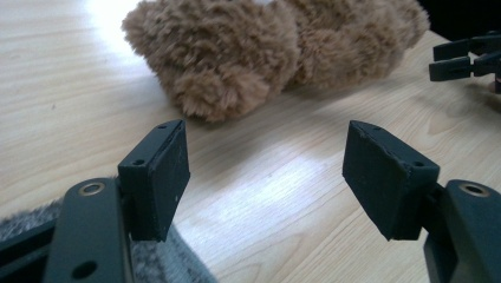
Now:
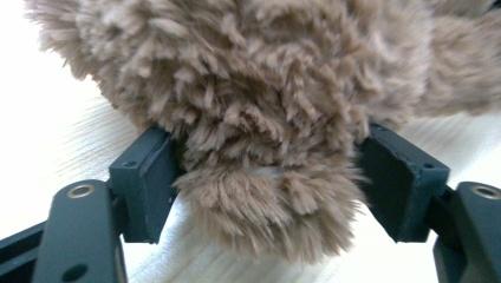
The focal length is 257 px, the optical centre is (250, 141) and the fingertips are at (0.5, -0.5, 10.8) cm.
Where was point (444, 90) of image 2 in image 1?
[326, 63]
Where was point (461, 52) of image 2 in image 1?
[330, 43]
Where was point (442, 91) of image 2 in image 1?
[325, 64]
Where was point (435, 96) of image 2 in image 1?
[321, 67]
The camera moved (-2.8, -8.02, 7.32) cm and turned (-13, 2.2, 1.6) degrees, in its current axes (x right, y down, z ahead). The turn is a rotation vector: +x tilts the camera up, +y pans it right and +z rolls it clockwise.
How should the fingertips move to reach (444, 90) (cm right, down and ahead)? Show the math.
Same point in image 1: (326, 63)
Lens distortion: small
Corrected for the turn = (326, 63) rotated by (13, -2.2, -1.6) degrees = (319, -8)
Parallax in x = 319 − 444 = -125 px
Pixels from centre = 319 − 250 = 69 px
Depth = (focal length × move right − pixels from centre × move ahead) / parallax = (257 × (-2.8) − 69 × 7.32) / (-125) = (-719.6 − 505.08) / (-125) = -1224.68 / (-125) = 9.8 cm
Right of the camera = (x − centre x) × depth / focal length = (444 − 250) × 9.8 / 257 = 7.4 cm
Down from the camera = (y − centre y) × depth / focal length = (90 − 141) × 9.8 / 257 = -1.9 cm
From the fingertips = (right, down, depth) − fingertips = (7.4, -1.9, 9.8) − (0.5, -0.5, 10.8) = (6.9, -1.4, -1.0) cm
Between the fingers? no
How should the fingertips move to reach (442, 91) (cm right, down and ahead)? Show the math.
Same point in image 1: (325, 64)
Lens distortion: small
Corrected for the turn = (325, 64) rotated by (13, -2.2, -1.6) degrees = (318, -6)
Parallax in x = 318 − 442 = -124 px
Pixels from centre = 318 − 250 = 68 px
Depth = (focal length × move right − pixels from centre × move ahead) / parallax = (257 × (-2.8) − 68 × 7.32) / (-124) = (-719.6 − 497.76) / (-124) = -1217.36 / (-124) = 9.8 cm
Right of the camera = (x − centre x) × depth / focal length = (442 − 250) × 9.8 / 257 = 7.3 cm
Down from the camera = (y − centre y) × depth / focal length = (91 − 141) × 9.8 / 257 = -1.9 cm
From the fingertips = (right, down, depth) − fingertips = (7.3, -1.9, 9.8) − (0.5, -0.5, 10.8) = (6.8, -1.4, -1.0) cm
Between the fingers? no
